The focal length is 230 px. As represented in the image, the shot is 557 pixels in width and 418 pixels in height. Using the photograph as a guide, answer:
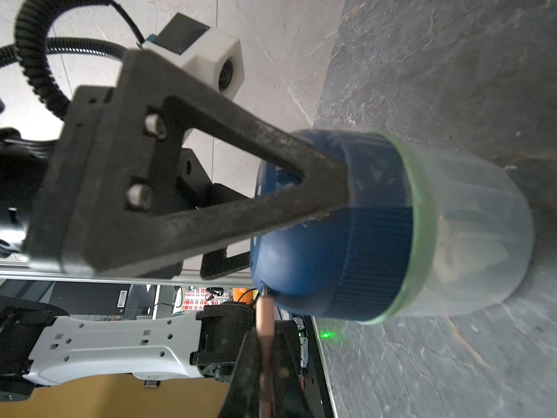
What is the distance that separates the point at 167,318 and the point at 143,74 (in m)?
0.295

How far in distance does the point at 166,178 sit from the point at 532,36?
0.540ft

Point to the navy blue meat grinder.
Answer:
[327,253]

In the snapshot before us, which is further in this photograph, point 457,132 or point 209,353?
point 209,353

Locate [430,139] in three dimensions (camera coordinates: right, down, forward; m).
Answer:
(0.099, -0.042, 0.156)

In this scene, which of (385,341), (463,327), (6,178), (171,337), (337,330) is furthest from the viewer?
(171,337)

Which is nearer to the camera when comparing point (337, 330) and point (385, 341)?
point (385, 341)

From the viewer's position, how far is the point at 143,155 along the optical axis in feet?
0.226

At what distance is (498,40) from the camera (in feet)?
0.400

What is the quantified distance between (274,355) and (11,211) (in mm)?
128

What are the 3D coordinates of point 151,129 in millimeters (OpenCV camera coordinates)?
(-39, -23, 71)

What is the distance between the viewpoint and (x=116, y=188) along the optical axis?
2.53 inches

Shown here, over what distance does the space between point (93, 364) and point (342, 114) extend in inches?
15.97

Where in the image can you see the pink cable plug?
(265, 313)

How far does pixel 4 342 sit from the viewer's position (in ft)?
0.846

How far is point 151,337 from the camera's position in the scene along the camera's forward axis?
0.910 feet

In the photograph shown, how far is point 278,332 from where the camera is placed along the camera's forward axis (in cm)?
8.4

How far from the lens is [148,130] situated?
0.071m

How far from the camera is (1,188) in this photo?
98 millimetres
